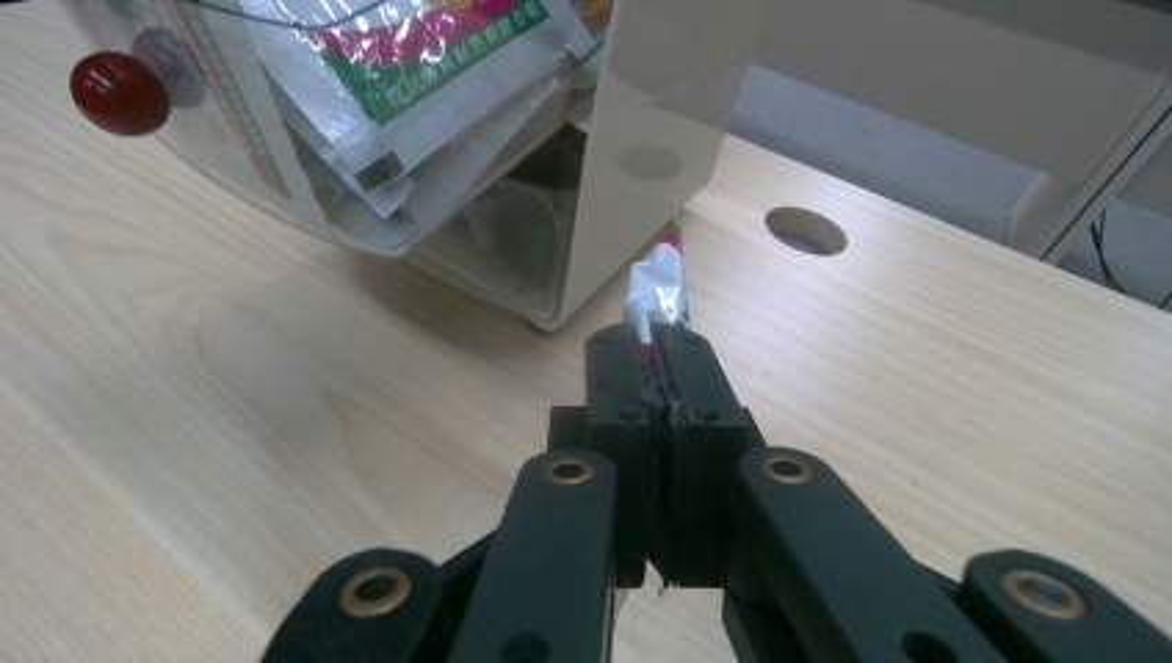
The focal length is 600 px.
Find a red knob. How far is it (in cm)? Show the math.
Pixel: (120, 95)
Edges: (93, 120), (144, 69)
Size in the image = √((144 − 93)² + (120 − 69)²) = 72 px
Actual size ≈ 1.5 cm
Depth = focal length × actual size ÷ size in the image = 600 × 1.5 ÷ 72 = 12.5 cm
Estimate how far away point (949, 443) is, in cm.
25.1
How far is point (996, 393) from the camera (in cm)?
27.7
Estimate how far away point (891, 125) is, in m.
2.09
